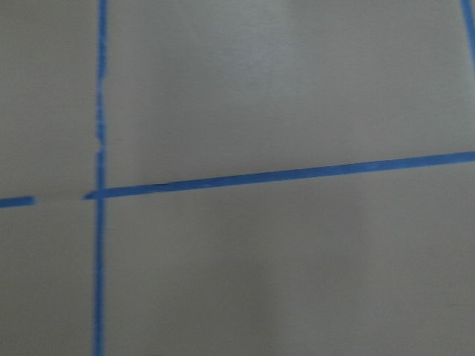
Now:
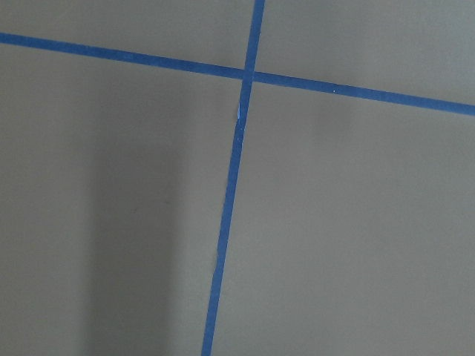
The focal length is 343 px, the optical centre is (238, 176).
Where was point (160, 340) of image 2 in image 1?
out of view
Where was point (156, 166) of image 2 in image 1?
[440, 265]
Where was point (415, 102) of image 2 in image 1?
out of view
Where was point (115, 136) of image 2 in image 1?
[388, 244]
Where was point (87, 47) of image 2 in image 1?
[337, 167]
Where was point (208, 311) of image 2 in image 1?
out of view
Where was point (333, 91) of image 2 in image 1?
out of view
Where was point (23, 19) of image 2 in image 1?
[271, 158]
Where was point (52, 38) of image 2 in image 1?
[302, 168]
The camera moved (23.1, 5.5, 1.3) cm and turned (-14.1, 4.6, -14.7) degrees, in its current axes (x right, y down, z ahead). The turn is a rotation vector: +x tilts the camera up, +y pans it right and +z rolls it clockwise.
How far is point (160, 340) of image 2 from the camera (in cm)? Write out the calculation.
In image 1: out of view, so can't triangulate
Depth ≈ 36.1 cm
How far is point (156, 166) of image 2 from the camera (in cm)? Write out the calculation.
In image 1: (440, 265)
Lens distortion: small
With the camera's turn undone = (440, 265) rotated by (14.1, -4.6, 14.7) degrees = (380, 218)
Parallax in x = 380 - 156 = 224 px
Pixels from centre = 380 - 238 = 142 px
Depth = (focal length × move right - pixels from centre × move ahead) / parallax = (343 × 23.1 - 142 × 1.3) / 224 = (7923.3 - 184.6) / 224 = 7738.7 / 224 = 34.5 cm
